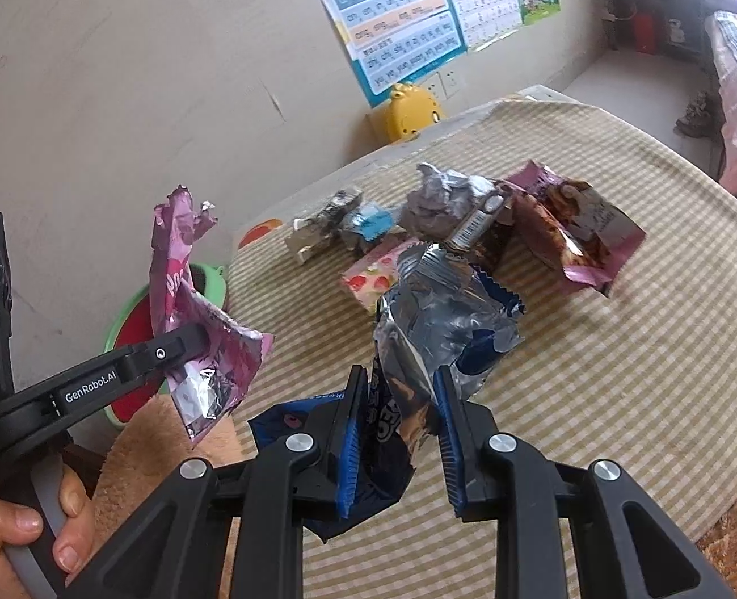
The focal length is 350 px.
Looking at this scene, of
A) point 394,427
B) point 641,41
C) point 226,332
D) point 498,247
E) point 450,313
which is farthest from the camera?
point 641,41

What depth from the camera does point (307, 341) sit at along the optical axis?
0.30m

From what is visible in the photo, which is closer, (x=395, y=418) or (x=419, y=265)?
(x=395, y=418)

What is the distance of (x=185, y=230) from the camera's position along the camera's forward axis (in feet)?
0.60

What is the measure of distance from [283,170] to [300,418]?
62.5 centimetres

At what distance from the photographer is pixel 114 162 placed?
432 millimetres

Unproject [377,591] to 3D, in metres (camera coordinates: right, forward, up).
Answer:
(0.001, 0.164, -0.186)

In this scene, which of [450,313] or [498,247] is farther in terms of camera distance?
[498,247]

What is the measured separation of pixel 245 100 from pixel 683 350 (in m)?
0.70

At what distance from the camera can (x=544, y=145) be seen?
1.109 ft

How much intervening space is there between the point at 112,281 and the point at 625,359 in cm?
72.5

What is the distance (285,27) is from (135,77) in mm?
290

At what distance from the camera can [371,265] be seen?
0.28 metres

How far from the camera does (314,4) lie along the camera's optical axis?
498 millimetres

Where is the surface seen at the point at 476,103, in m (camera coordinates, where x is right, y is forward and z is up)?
(0.319, 0.902, 0.596)

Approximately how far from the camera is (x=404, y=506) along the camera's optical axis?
194 mm

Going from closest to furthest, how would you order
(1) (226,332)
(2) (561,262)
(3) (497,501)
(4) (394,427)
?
(3) (497,501)
(4) (394,427)
(1) (226,332)
(2) (561,262)

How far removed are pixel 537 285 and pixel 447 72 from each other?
0.81 meters

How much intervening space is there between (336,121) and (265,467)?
0.73m

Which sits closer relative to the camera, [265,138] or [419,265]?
[419,265]

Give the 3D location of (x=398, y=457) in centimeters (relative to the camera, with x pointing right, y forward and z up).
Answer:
(0.9, 10.5, -5.1)

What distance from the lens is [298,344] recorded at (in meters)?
0.30

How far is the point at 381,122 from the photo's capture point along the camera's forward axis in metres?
0.74
